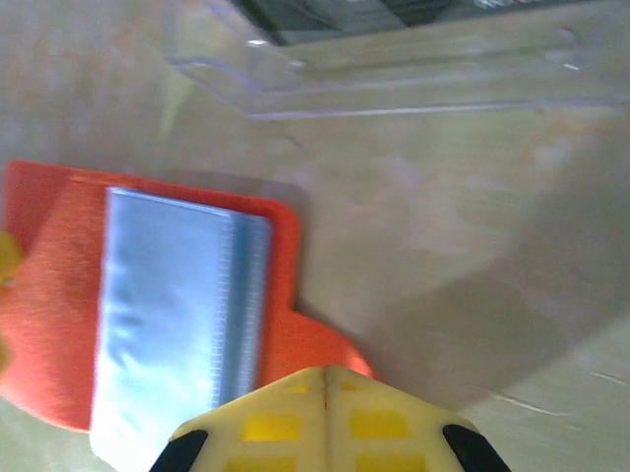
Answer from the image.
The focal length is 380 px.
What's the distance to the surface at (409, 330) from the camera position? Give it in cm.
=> 9.8
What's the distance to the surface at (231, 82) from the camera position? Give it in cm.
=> 12.1
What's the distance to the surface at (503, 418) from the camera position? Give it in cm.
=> 8.9
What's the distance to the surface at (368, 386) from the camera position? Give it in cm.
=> 7.9
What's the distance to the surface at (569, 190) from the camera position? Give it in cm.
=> 8.1
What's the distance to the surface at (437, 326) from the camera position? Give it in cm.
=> 9.5
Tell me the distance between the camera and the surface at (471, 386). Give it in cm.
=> 9.2
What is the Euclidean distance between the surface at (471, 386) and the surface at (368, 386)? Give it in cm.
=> 3.0
